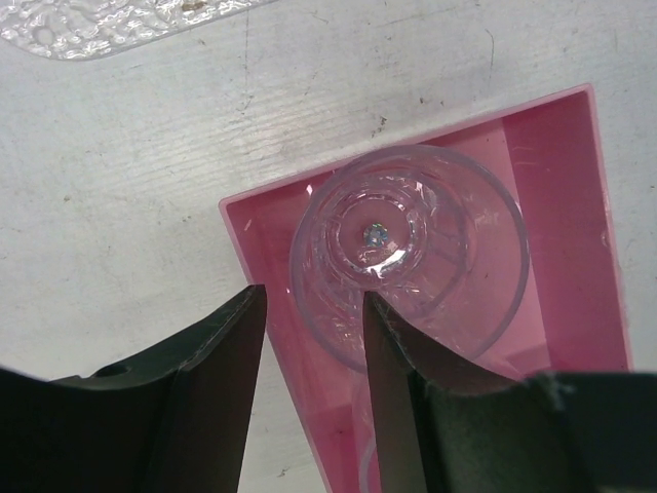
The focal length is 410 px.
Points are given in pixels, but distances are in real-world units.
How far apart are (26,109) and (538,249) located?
0.944 ft

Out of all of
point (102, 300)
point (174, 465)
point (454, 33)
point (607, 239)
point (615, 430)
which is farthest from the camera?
point (102, 300)

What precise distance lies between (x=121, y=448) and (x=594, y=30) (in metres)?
0.277

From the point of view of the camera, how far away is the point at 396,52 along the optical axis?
0.213 metres

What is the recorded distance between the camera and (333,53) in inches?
8.35

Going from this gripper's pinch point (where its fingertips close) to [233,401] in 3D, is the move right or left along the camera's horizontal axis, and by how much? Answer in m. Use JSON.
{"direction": "left", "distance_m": 0.019}

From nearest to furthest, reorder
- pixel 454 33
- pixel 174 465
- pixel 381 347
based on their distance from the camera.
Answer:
pixel 174 465
pixel 381 347
pixel 454 33

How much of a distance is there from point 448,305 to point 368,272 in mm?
48

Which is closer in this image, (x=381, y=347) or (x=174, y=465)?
(x=174, y=465)

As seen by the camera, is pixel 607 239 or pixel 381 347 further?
pixel 607 239

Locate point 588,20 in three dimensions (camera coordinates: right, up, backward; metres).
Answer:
(0.140, 0.124, -0.214)

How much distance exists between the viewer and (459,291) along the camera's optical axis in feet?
0.744

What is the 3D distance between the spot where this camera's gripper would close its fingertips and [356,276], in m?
0.083

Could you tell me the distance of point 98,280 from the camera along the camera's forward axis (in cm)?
23.3

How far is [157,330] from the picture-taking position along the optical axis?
240 mm

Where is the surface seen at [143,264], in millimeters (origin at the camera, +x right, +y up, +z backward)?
(-106, -8, -232)

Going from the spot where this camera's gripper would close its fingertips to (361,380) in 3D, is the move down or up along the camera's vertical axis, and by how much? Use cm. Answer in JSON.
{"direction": "down", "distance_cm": 6.3}

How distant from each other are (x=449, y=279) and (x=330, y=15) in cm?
15.5

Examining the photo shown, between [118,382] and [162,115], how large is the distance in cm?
18.7

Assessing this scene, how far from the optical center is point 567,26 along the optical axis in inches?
8.41

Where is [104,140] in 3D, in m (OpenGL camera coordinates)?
(-0.120, 0.060, -0.216)

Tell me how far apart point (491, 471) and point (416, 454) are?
0.069 ft

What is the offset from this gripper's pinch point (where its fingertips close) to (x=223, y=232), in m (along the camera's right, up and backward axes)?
(-0.054, 0.028, -0.080)

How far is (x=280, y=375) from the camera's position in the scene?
0.822ft

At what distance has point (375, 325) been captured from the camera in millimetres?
111

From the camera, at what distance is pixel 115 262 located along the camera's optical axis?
0.757ft

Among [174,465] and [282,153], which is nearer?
[174,465]
